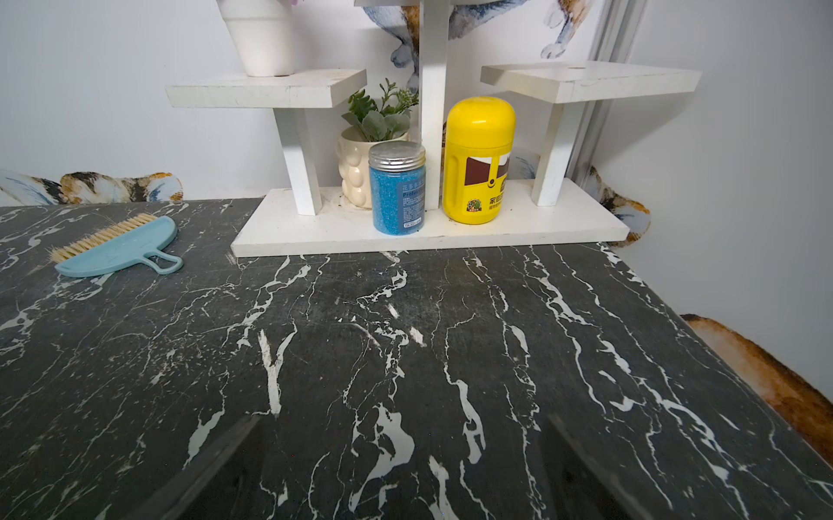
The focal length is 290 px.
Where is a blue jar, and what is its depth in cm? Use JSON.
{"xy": [398, 193], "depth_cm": 31.3}
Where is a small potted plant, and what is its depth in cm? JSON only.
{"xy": [378, 116], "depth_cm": 34.3}
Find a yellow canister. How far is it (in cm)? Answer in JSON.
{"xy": [478, 162], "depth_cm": 30.8}
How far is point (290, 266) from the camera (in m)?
0.328
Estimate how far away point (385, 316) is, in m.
0.269
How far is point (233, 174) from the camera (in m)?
0.490
